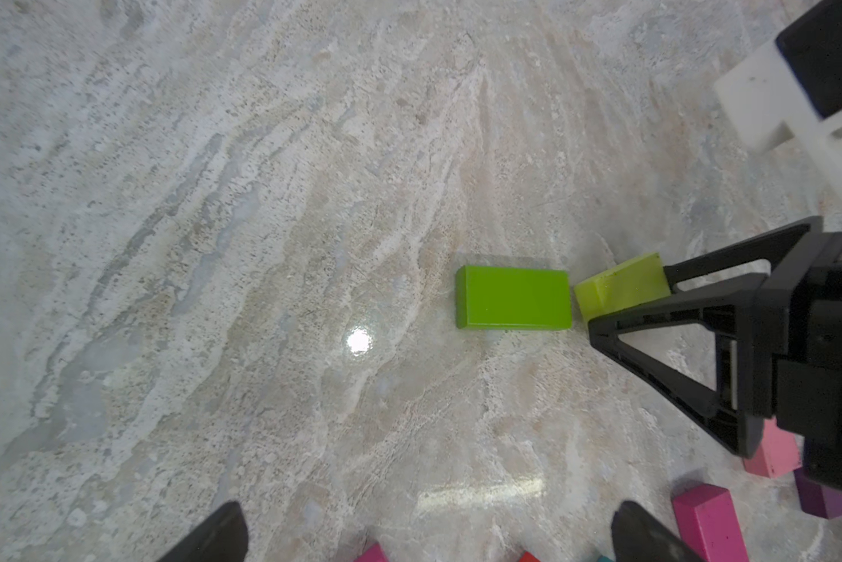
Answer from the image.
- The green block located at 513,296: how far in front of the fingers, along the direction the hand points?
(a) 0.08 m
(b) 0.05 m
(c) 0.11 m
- (c) 0.11 m
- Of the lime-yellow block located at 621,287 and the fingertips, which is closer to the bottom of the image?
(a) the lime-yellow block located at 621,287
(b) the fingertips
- (b) the fingertips
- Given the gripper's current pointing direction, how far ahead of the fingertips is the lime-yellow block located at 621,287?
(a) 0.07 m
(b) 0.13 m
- (b) 0.13 m
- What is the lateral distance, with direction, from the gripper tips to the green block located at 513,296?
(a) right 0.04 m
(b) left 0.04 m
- (a) right 0.04 m
